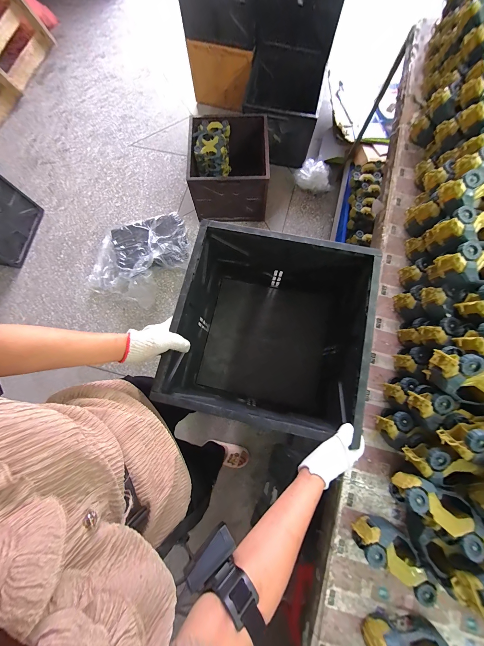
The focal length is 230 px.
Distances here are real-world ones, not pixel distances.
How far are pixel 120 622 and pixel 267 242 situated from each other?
23.07 inches

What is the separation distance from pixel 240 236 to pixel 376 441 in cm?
59.1

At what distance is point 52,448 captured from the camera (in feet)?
0.58

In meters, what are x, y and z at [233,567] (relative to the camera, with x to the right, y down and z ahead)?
(-0.011, 0.318, 0.294)

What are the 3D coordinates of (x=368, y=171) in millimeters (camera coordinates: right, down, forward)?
(682, -814, 1220)

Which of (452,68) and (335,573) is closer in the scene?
(335,573)

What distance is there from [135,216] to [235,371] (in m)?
1.28

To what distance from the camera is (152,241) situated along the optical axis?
1282 mm

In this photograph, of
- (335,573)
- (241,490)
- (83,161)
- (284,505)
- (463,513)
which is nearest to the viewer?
(284,505)

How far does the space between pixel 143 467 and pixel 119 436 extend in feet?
0.20

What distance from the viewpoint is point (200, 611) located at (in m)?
0.26

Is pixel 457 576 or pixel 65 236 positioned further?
pixel 65 236

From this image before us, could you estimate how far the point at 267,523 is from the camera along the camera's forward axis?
34.3 centimetres

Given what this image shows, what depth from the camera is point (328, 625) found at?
449mm

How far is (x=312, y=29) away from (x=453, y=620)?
2.25 m

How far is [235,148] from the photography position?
1.41 metres

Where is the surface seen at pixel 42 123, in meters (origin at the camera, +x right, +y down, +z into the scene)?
(-1.490, -1.492, 1.695)

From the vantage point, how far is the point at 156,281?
1.33 meters

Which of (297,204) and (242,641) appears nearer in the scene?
(242,641)

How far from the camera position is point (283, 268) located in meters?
0.69

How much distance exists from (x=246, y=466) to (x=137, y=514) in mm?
969

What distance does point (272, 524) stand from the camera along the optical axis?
13.38 inches

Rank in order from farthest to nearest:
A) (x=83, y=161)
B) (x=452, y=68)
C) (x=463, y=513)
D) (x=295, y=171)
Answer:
1. (x=83, y=161)
2. (x=295, y=171)
3. (x=452, y=68)
4. (x=463, y=513)
